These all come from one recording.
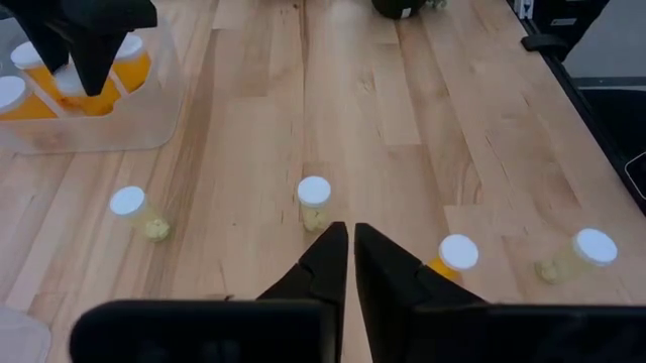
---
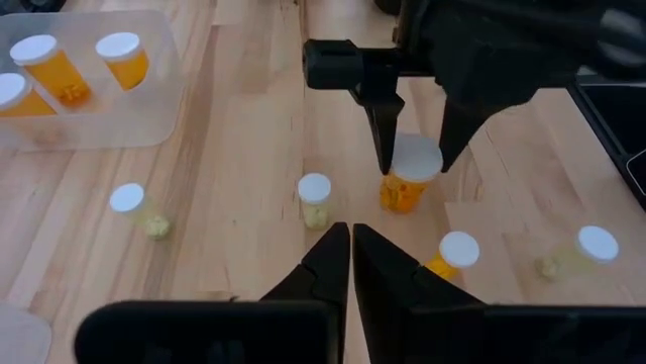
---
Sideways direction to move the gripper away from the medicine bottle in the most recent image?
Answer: right
